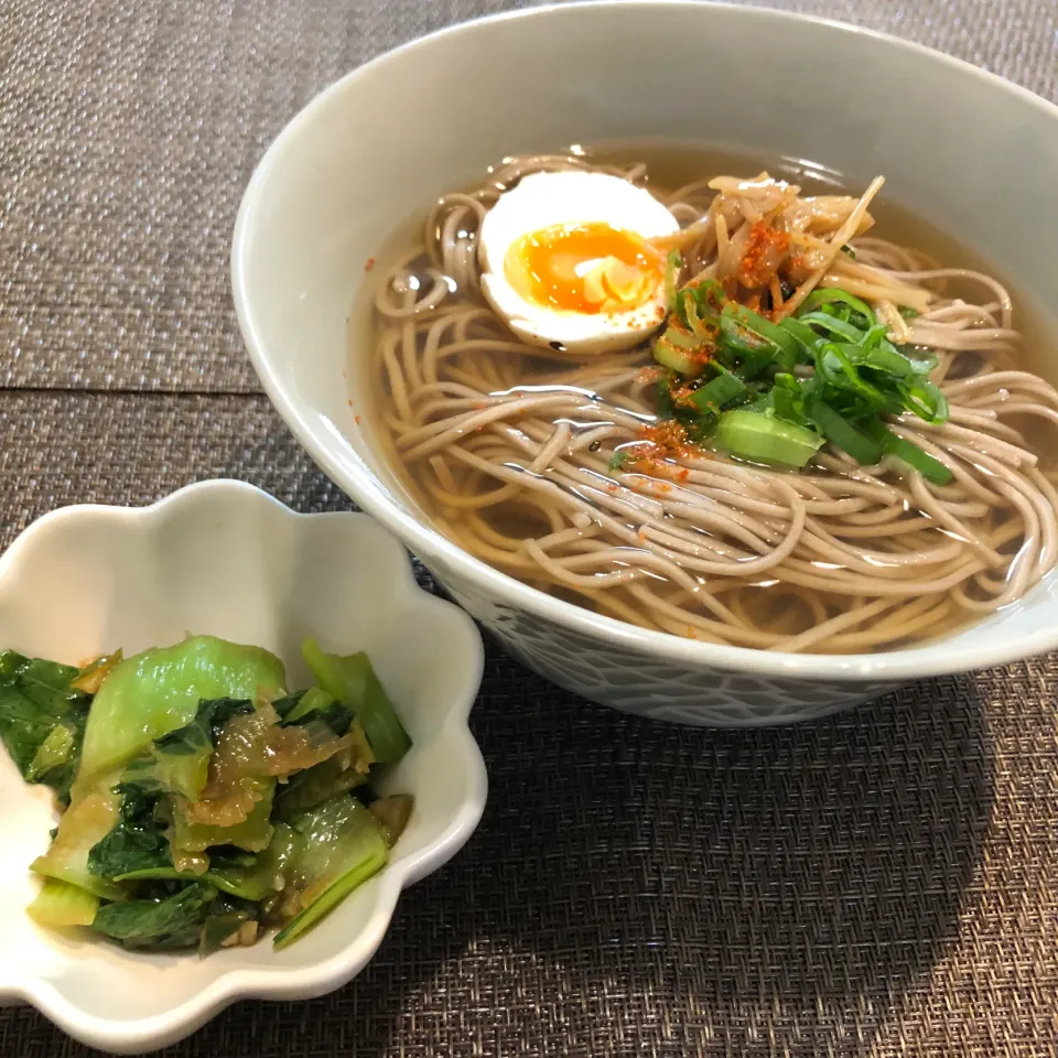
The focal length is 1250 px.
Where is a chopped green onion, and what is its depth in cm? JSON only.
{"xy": [765, 439], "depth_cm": 26.7}
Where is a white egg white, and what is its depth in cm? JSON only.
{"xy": [570, 209], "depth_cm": 30.9}
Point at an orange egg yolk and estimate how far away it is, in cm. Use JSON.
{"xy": [584, 268], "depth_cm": 30.1}
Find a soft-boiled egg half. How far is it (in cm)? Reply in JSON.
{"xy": [576, 260], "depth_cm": 30.3}
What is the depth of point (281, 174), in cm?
24.4
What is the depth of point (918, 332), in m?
0.293
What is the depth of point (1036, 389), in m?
0.289
